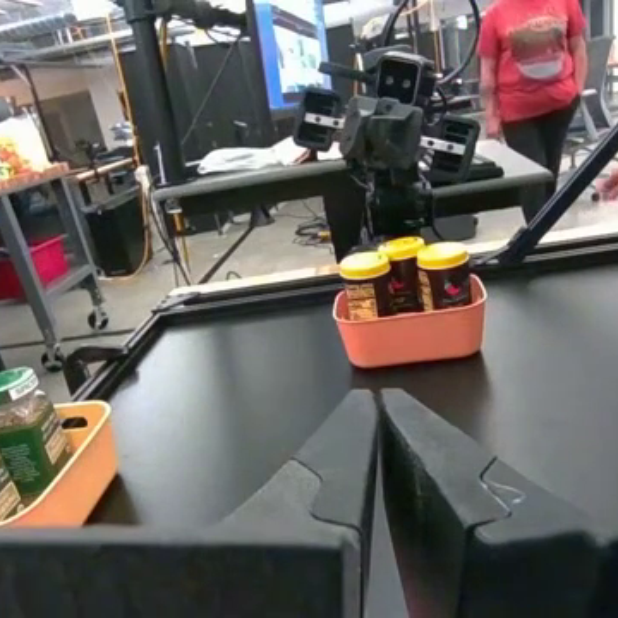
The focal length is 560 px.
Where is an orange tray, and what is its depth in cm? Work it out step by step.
Pixel: (433, 335)
Edges: (341, 332), (484, 314)
Span in the image = √((484 − 341)² + (332 − 314)²) = 144 px
Physical span ≈ 14.1 cm
Distance = focal length × physical span ÷ span in the image = 560 × 14.1 ÷ 144 = 54.8 cm
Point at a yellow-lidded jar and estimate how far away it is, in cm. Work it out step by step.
Pixel: (364, 266)
Edges: (363, 252), (372, 318)
Span in the image = √((372 − 363)² + (318 − 252)²) = 67 px
Physical span ≈ 6.7 cm
Distance = focal length × physical span ÷ span in the image = 560 × 6.7 ÷ 67 = 56.0 cm
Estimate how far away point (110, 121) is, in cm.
435.4
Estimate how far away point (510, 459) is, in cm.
40.8
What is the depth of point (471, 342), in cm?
55.4
